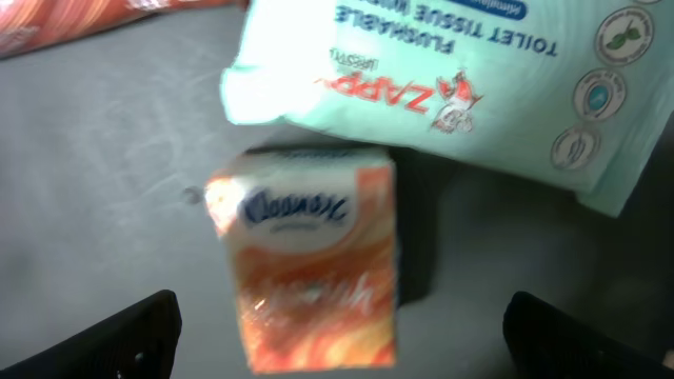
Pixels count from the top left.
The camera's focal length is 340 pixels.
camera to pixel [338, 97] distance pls That's 9.9 cm.
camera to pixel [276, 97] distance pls That's 10.3 cm.
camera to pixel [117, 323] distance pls That's 7.3 cm.
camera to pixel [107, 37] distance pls That's 11.3 cm.
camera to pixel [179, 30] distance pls That's 11.2 cm.
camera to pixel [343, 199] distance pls That's 9.5 cm.
